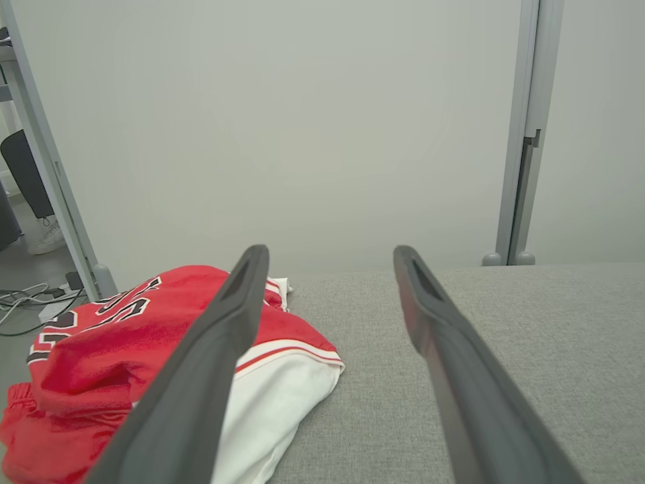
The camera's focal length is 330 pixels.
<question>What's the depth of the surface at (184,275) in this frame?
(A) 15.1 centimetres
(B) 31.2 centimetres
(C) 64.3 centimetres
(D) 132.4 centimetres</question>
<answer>B</answer>
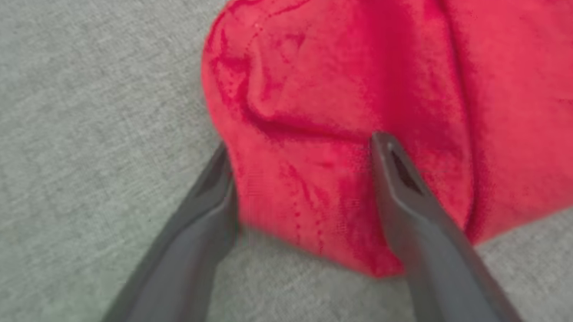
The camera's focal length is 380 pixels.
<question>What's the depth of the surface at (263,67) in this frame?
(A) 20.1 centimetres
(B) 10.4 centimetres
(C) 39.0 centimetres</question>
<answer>B</answer>
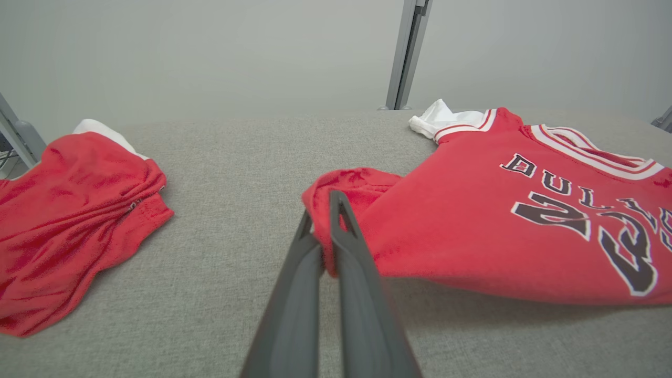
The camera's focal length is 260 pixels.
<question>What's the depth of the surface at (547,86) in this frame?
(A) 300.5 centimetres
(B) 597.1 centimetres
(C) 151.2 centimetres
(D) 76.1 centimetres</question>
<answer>D</answer>
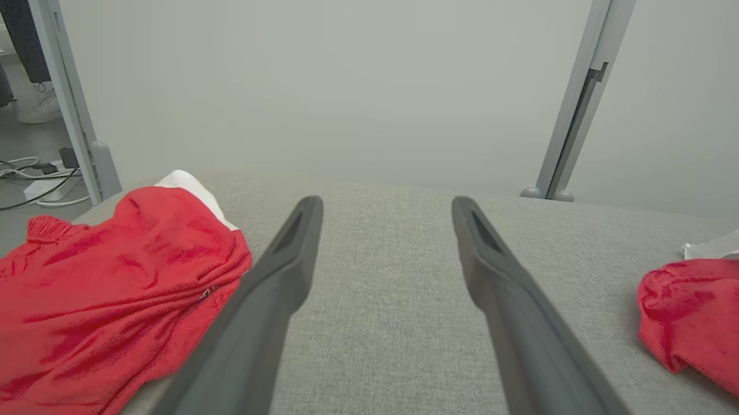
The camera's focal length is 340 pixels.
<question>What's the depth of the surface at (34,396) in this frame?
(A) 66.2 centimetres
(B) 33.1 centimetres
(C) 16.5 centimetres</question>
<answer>C</answer>
